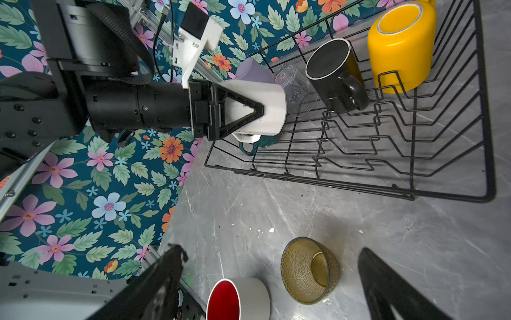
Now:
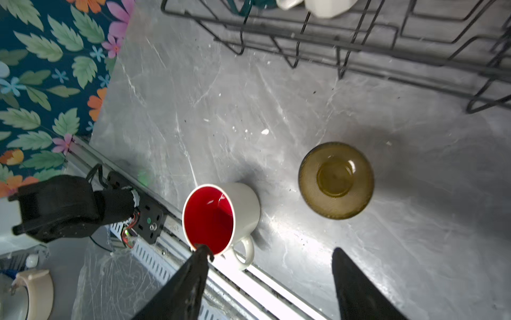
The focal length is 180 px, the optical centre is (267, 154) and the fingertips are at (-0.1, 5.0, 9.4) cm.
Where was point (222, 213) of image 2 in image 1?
[233, 306]
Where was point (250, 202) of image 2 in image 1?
[260, 296]
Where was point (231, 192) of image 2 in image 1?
[241, 285]
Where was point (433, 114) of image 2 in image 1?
[387, 203]
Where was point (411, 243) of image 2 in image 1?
out of view
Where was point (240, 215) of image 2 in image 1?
[248, 308]
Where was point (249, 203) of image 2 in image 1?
[258, 297]
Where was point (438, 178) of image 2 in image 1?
[408, 260]
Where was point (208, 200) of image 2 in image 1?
[225, 294]
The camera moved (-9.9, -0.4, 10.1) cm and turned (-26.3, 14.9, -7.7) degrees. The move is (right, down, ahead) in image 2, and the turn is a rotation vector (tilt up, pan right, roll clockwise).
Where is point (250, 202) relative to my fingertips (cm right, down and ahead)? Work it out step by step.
Same point in image 1: (260, 296)
Lens distortion: small
Without the rotation = (260, 296) rotated by (26.3, -14.9, 7.7) degrees = (206, 191)
Parallax in x = 206 - 250 = -44 px
Pixels from centre = 206 - 267 = -61 px
Depth = (focal length * move right - pixels from centre * move ahead) / parallax = (180 * (-9.9) - (-61) * 10.1) / (-44) = (-1782 - (-616.1)) / (-44) = -1165.9 / (-44) = 26.5 cm
Right of the camera ~ -2.4 cm
Down from the camera ~ 6.6 cm
From the fingertips = (right, down, depth) - fingertips = (-2.4, 6.6, 26.5) - (-0.1, 5.0, 9.4) = (-2.3, 1.6, 17.1) cm
Between the fingers? no
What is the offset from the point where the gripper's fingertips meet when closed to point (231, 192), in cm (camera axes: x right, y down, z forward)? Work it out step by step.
Same point in image 1: (241, 285)
Lens distortion: small
Without the rotation = (241, 285) rotated by (26.3, -14.9, 7.7) degrees = (189, 183)
Parallax in x = 189 - 231 = -42 px
Pixels from centre = 189 - 267 = -78 px
Depth = (focal length * move right - pixels from centre * move ahead) / parallax = (180 * (-9.9) - (-78) * 10.1) / (-42) = (-1782 - (-787.8)) / (-42) = -994.2 / (-42) = 23.7 cm
Right of the camera ~ -4.6 cm
Down from the camera ~ 4.8 cm
From the fingertips = (right, down, depth) - fingertips = (-4.6, 4.8, 23.7) - (-0.1, 5.0, 9.4) = (-4.5, -0.2, 14.3) cm
Between the fingers? no
